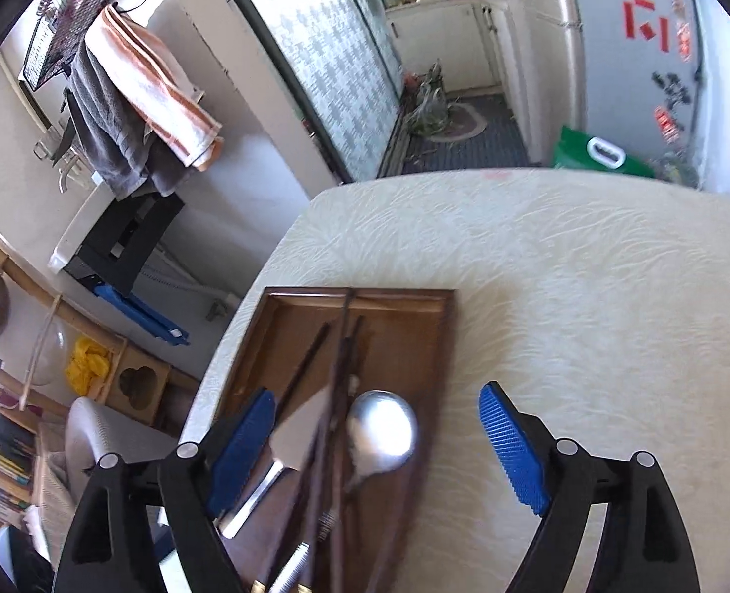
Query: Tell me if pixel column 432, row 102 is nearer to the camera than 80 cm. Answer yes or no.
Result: no
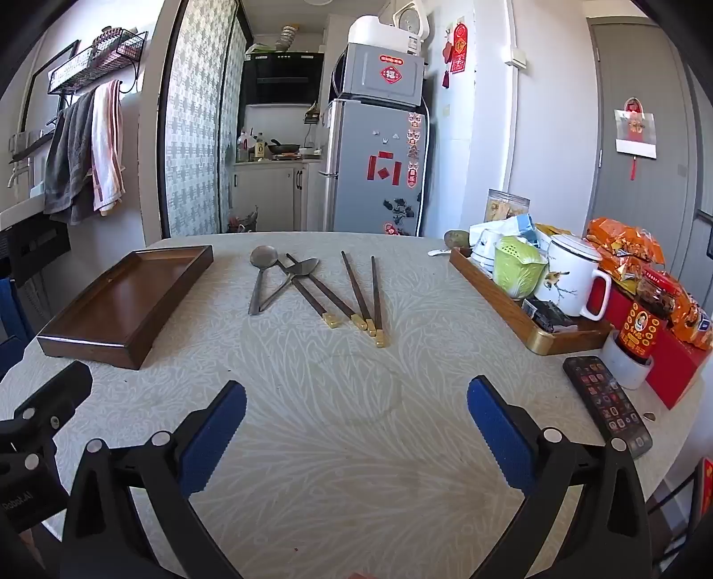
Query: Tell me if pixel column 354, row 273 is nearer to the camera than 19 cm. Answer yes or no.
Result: no
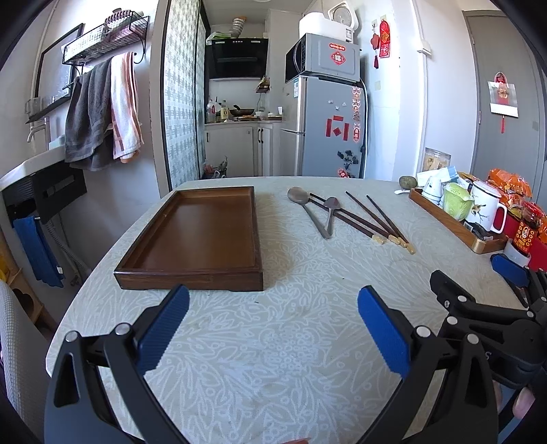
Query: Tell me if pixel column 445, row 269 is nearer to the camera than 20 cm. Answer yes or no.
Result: no
